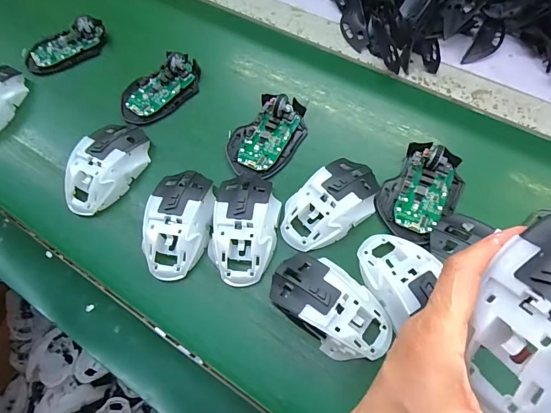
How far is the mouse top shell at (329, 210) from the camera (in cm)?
36.7
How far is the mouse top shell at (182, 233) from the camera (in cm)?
37.3
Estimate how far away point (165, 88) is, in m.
0.45
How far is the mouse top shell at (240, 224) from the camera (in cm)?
36.4
